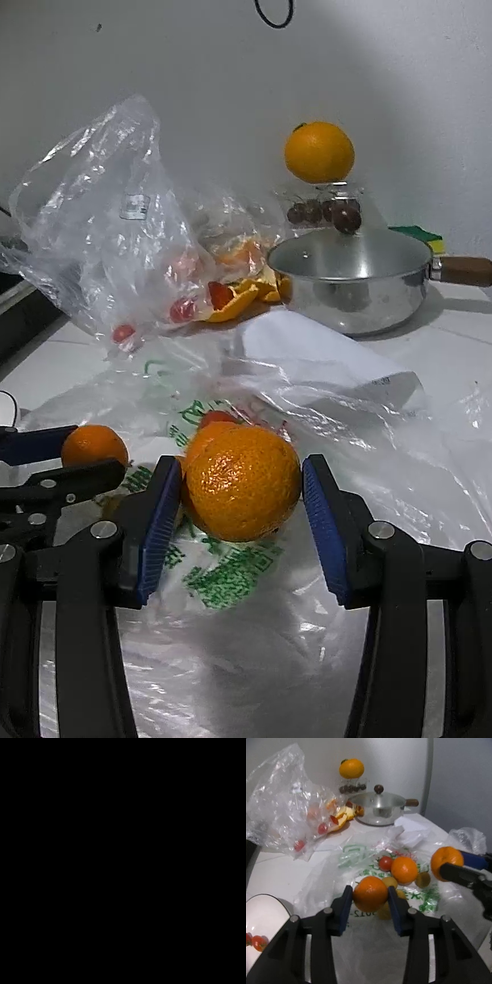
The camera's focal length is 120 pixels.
[INFO] Euclidean the red tomato at (x=385, y=862)–the white printed plastic bag at (x=362, y=936): 5 inches
[INFO] camera range gap the steel pot at (x=379, y=808) over point (x=351, y=896): 6 inches
[INFO] the red tomato at (x=385, y=862) compared to point (x=306, y=904), nearer: point (x=306, y=904)
[INFO] camera range to the white printed plastic bag at (x=362, y=936): 5 inches
[INFO] point (x=401, y=821) observed depth: 7 inches
